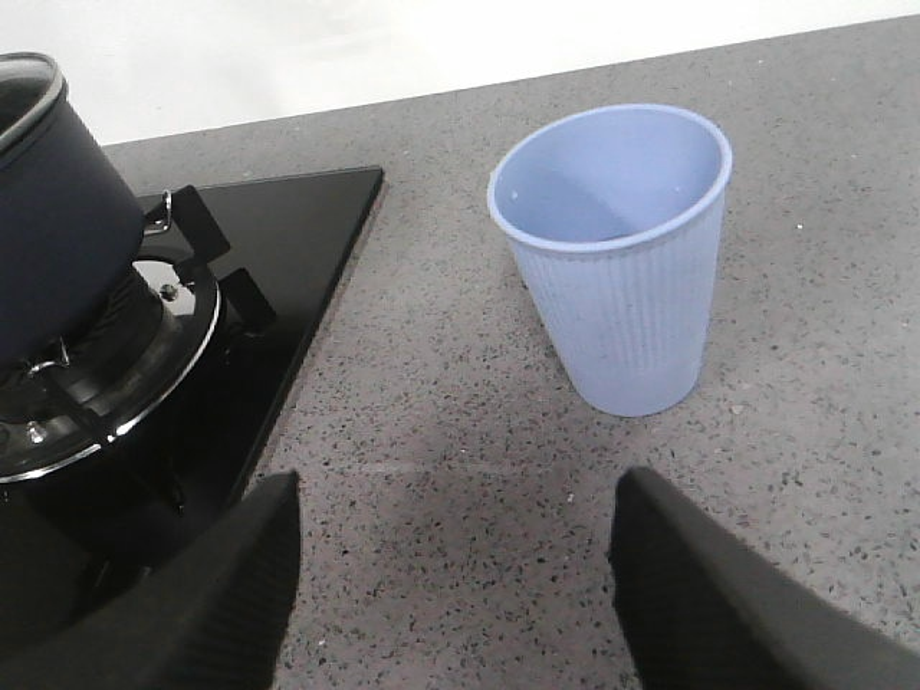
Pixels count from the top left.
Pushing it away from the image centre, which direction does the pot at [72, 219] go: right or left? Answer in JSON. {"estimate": "left"}
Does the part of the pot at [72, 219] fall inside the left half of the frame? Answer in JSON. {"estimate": "yes"}
